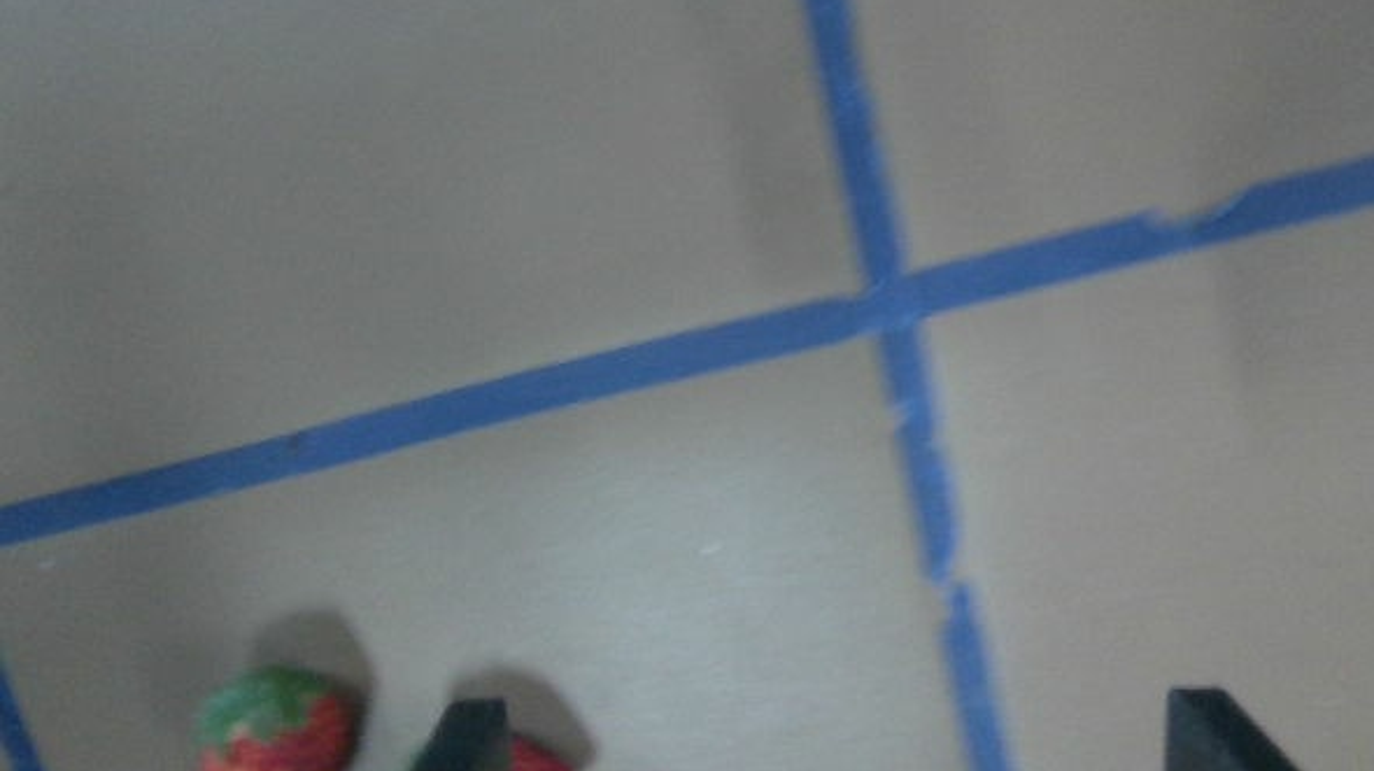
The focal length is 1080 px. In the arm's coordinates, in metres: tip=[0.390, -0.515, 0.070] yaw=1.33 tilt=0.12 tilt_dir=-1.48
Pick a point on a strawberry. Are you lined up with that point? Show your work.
Strawberry: pixel (275, 734)
Going straight down, the gripper lands at: (846, 541)
Offset right in the picture ~ -0.126 m
Offset up in the picture ~ -0.040 m
Picture right, in the arm's axes = (cos(yaw), sin(yaw)) = (cos(1.33), sin(1.33)) = (0.238, 0.971)
Picture up, in the arm's axes = (-sin(yaw), cos(yaw)) = (-0.971, 0.238)
Move = offset right * picture right + offset up * picture up = -0.126 * (0.238, 0.971) + (-0.040) * (-0.971, 0.238) = (0.009, -0.132) m
Goal = tip + move = (0.390, -0.515) + (0.009, -0.132) = (0.399, -0.647) m
Distance to move = sqrt(0.009**2 + (-0.132)**2) = 0.132 m
Lined up (within 0.02 m)? 0.132 >= 0.02, so no
